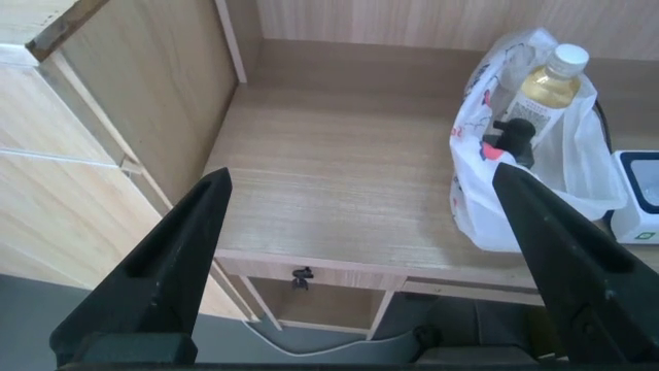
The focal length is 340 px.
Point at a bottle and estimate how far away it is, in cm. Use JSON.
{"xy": [543, 98], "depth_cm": 42.3}
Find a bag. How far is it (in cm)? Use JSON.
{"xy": [573, 168], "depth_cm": 46.3}
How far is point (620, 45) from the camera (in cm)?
66.1
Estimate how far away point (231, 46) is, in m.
0.567
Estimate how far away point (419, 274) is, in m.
0.451
